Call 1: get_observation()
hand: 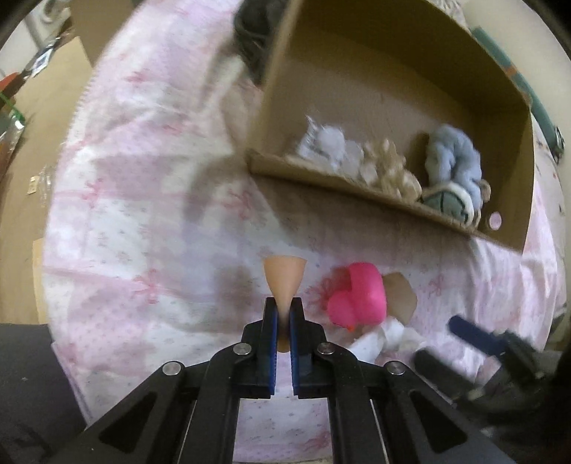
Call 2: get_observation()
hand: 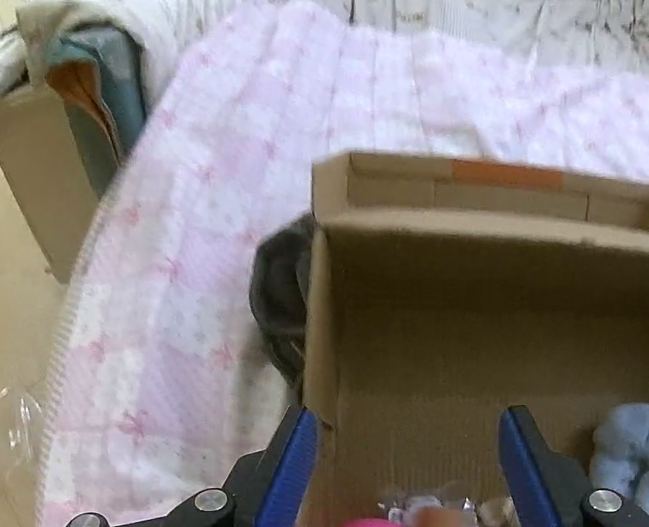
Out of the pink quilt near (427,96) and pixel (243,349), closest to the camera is pixel (243,349).
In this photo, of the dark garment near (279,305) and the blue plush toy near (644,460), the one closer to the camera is the blue plush toy.
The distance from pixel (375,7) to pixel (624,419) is 91.3 centimetres.
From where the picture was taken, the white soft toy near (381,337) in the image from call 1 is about 14.4 centimetres away.
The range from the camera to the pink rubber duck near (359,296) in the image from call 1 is 13.9 centimetres.
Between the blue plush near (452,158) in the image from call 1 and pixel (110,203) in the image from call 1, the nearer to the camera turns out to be pixel (110,203) in the image from call 1.
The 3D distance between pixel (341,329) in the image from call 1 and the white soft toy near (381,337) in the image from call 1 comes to 3.1 centimetres.
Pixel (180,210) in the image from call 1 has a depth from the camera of 14.1 centimetres.
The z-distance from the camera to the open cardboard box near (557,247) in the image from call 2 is 18.1 centimetres.
